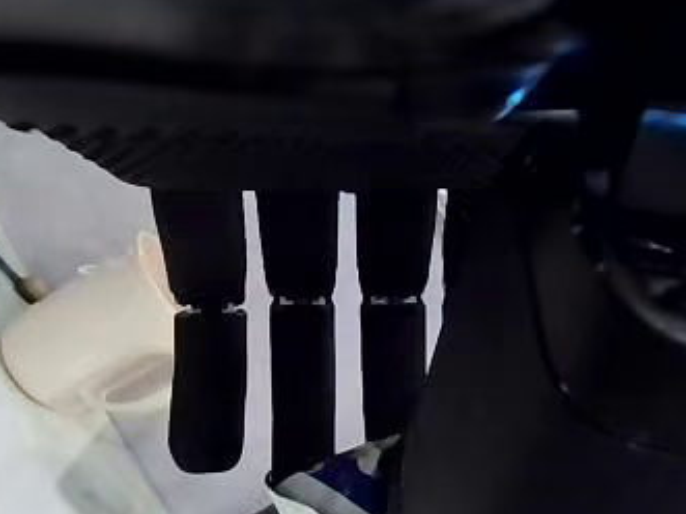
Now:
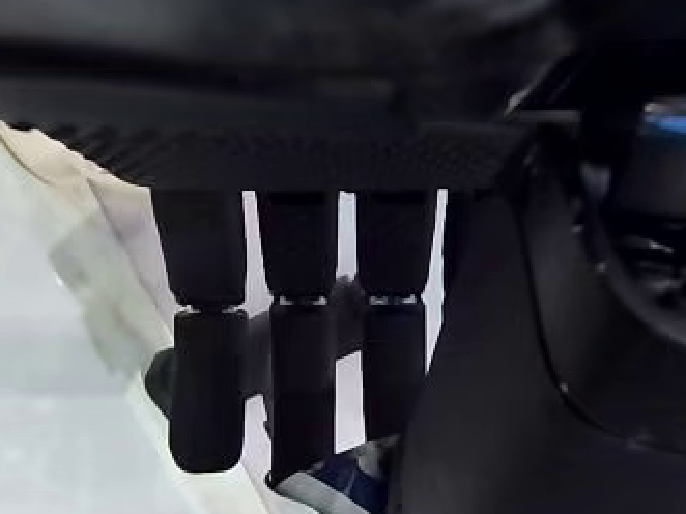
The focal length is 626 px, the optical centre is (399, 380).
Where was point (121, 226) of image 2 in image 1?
[131, 436]
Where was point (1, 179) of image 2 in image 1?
[13, 414]
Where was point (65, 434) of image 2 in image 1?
out of view
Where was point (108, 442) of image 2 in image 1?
out of view
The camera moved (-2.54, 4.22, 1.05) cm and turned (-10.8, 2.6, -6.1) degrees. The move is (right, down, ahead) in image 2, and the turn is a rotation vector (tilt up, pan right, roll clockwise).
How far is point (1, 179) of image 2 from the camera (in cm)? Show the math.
Same point in image 1: (13, 414)
Lens distortion: small
Without the rotation = (13, 414) rotated by (10.8, -2.6, 6.1) degrees = (-28, 250)
Shift in y = 250 - 179 = 71 px
Pixels from centre = 250 - 380 = -130 px
Depth = (focal length · move down - pixels from centre · move ahead) / shift = (626 · 4.22 - (-130) · 1.05) / 71 = (2641.72 - (-136.5)) / 71 = 2778.22 / 71 = 39.1 cm
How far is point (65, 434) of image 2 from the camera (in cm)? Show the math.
Same point in image 1: out of view, so can't triangulate
Estimated depth ≈ 41.4 cm
